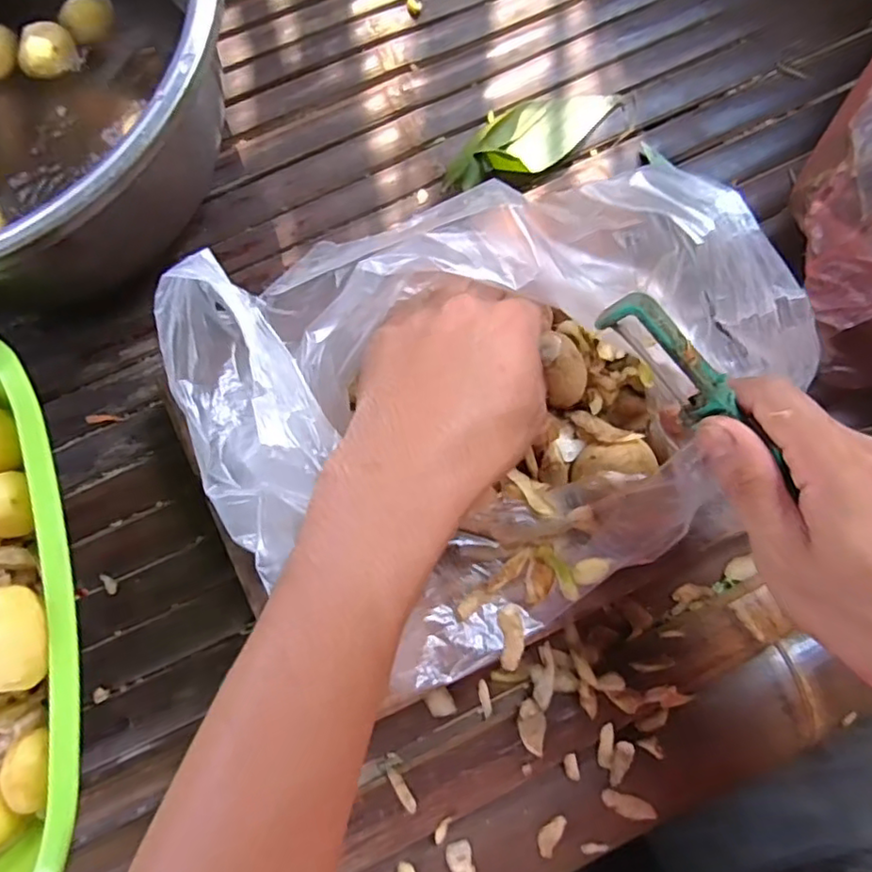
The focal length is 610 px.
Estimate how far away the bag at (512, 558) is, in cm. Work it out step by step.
Edges: (221, 521), (773, 244)
Physical span ~ 26.5 cm
Span in pixels = sqrt((773 - 221)**2 + (521 - 244)**2) = 618 px
Depth = focal length * physical span / span in pixels = 610 * 26.5 / 618 = 26.2 cm
